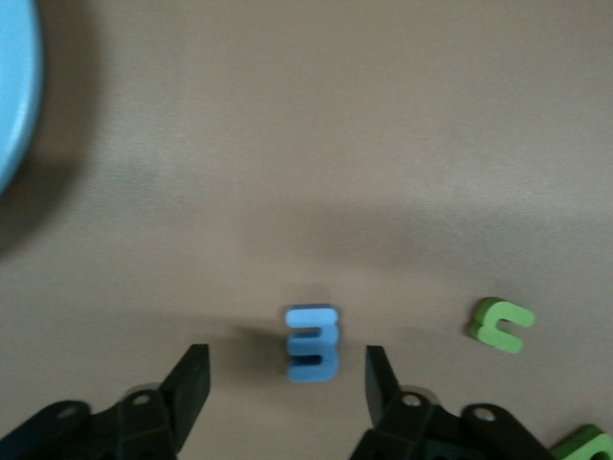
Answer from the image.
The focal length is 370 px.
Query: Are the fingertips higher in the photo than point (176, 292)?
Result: no
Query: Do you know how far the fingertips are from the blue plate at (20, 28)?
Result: 7 in
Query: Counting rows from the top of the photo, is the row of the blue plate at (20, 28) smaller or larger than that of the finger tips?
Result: smaller
